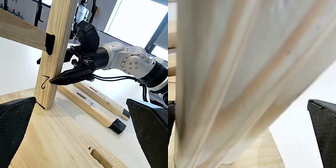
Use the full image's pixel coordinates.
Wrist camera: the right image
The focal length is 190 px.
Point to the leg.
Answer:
[237,47]

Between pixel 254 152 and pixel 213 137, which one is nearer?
pixel 213 137

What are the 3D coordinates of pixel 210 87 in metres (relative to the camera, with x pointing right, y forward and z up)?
(-0.015, 0.070, -0.001)

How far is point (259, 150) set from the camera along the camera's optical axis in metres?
0.139

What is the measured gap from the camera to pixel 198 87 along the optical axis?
0.231 feet

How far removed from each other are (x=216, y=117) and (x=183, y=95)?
0.053 ft

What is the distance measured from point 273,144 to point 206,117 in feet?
0.273

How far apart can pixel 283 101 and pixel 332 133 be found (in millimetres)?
22

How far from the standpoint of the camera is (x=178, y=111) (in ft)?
0.256

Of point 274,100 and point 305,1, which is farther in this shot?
point 274,100

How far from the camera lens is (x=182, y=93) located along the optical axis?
0.077 meters

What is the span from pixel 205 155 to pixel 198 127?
3.0 cm

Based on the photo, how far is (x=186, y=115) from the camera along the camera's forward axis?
0.074 m

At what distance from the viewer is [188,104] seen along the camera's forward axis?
76mm

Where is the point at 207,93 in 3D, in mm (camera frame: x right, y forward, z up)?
(-17, 73, -4)

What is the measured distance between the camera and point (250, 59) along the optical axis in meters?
0.058

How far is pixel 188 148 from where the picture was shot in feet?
0.295

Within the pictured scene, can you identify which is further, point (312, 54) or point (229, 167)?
point (229, 167)
